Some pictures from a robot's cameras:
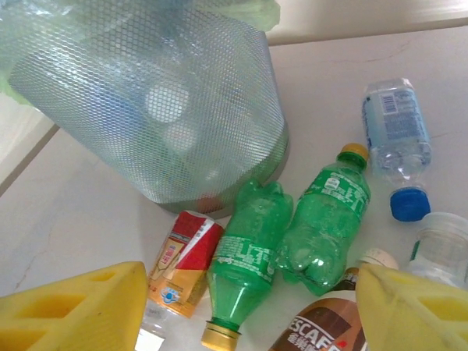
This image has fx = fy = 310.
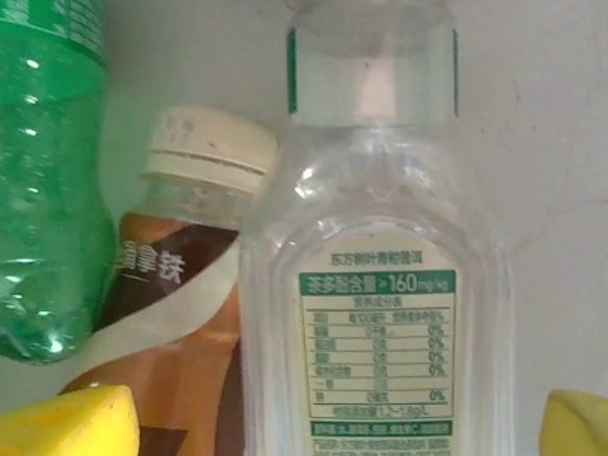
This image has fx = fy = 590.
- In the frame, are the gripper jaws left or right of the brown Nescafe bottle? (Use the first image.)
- left
